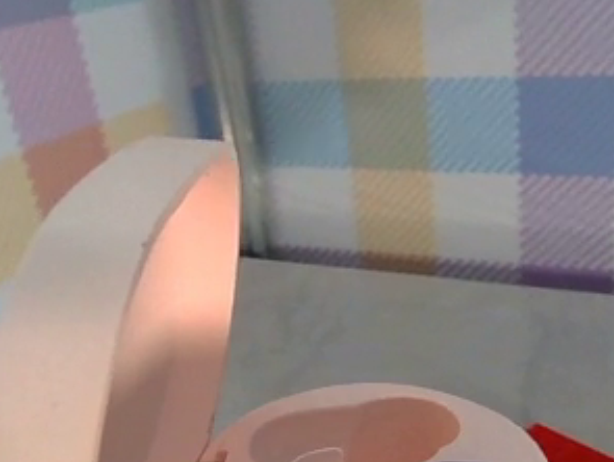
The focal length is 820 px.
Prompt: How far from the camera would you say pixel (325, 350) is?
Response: 63.4 centimetres or so.

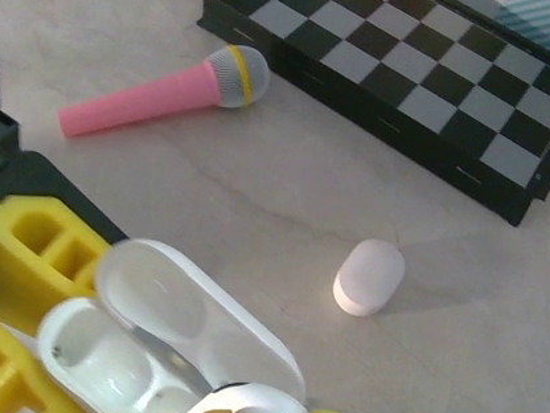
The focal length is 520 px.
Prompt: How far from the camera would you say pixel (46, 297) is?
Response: 12.9 centimetres or so.

